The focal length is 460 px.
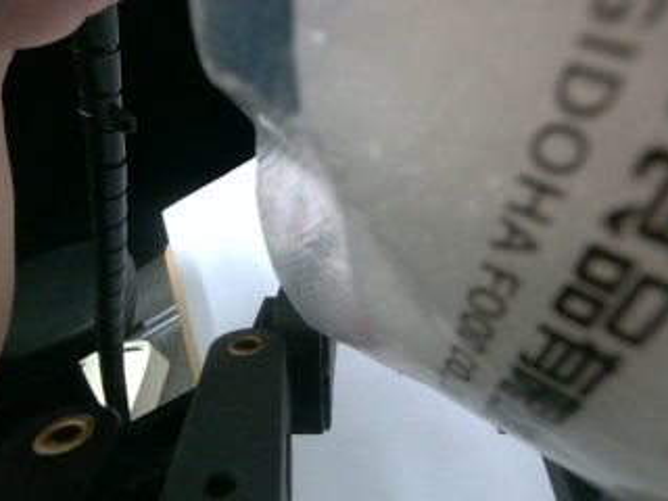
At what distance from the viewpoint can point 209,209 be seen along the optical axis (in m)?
0.383

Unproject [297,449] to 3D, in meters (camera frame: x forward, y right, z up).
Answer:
(0.227, -0.018, -0.099)

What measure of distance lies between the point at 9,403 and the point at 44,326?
49mm

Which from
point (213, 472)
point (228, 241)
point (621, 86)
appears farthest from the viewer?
point (228, 241)

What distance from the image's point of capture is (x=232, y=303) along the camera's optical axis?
309mm

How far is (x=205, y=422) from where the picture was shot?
0.064 meters

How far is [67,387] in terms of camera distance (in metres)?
0.268

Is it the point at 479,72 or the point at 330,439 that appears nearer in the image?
the point at 479,72

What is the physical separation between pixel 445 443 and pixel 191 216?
278 mm

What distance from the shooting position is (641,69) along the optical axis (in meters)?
0.035

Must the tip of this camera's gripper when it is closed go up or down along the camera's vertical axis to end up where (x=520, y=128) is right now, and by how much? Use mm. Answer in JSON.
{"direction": "up", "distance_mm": 18}

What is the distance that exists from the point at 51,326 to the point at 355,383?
16.9cm

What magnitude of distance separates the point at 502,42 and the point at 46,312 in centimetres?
29.0

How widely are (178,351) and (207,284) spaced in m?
0.974

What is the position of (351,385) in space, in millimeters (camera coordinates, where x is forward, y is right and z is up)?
(236, 10, -70)

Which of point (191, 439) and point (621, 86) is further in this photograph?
point (191, 439)

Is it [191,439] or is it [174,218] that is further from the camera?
[174,218]

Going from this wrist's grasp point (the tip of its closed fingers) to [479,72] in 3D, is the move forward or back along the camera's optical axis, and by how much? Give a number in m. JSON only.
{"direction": "back", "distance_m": 0.069}

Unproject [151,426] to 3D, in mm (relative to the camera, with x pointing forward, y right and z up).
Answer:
(76, -30, -29)

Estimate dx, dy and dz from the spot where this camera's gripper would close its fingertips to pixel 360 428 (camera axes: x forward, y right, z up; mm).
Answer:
(109, -2, -81)

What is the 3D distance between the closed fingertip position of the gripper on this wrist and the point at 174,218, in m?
0.324

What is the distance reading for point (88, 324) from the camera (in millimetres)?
250

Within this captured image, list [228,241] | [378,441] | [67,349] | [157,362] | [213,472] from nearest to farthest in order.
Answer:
1. [213,472]
2. [378,441]
3. [67,349]
4. [228,241]
5. [157,362]

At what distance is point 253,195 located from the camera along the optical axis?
0.372m

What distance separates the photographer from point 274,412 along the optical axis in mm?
67

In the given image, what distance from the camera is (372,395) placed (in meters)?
0.228

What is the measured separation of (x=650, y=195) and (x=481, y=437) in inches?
7.27
